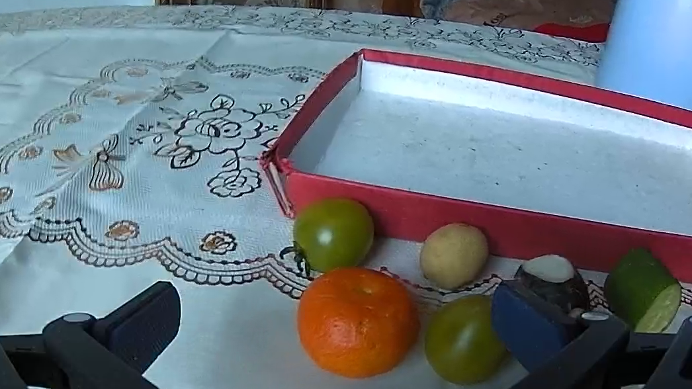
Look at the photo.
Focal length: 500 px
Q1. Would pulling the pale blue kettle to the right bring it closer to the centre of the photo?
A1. no

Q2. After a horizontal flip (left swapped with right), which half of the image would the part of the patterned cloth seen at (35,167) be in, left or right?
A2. right

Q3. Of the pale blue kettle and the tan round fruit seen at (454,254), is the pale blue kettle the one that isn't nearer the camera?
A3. yes

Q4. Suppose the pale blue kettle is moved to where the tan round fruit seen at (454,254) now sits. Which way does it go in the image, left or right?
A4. left

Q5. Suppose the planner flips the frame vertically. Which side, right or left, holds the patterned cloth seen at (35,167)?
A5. left

